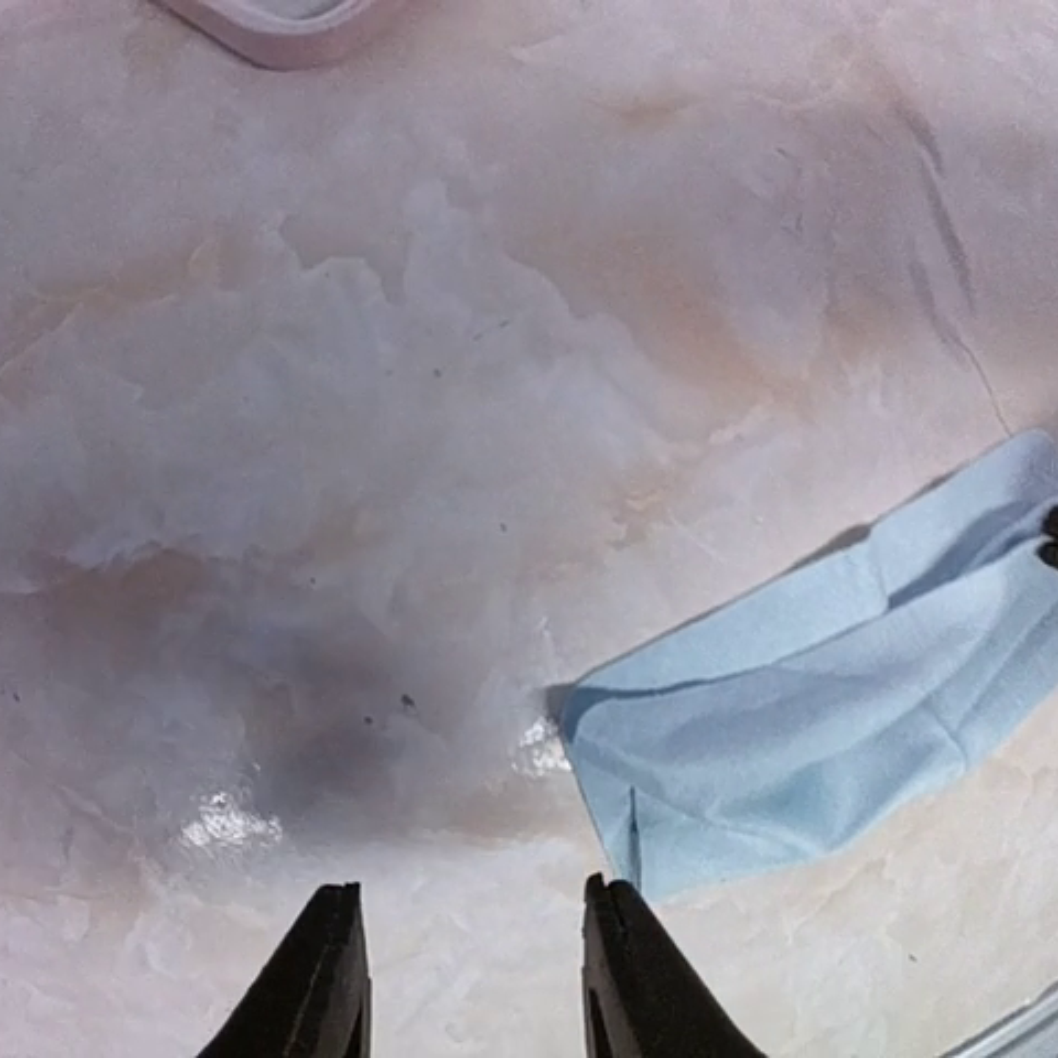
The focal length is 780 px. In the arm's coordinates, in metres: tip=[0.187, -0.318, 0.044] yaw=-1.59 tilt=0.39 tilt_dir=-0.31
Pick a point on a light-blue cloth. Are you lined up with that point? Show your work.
Light-blue cloth: pixel (763, 732)
Going straight down, the gripper lands at: (445, 794)
Error right in the picture: about 0.062 m
Error up in the picture: about 0.007 m
Picture right, in the arm's axes = (cos(yaw), sin(yaw)) = (cos(-1.59), sin(-1.59)) = (-0.019, -1.000)
Picture up, in the arm's axes = (-sin(yaw), cos(yaw)) = (1.000, -0.019)
Move = error right * picture right + error up * picture up = 0.062 * (-0.019, -1.000) + 0.007 * (1.000, -0.019) = (0.006, -0.062) m
Goal = tip + move = (0.187, -0.318) + (0.006, -0.062) = (0.193, -0.380) m
Length of the move = sqrt(0.006^2 + (-0.062)^2) = 0.062 m
Lined up (within 0.02 m)? 0.062 >= 0.02, so no
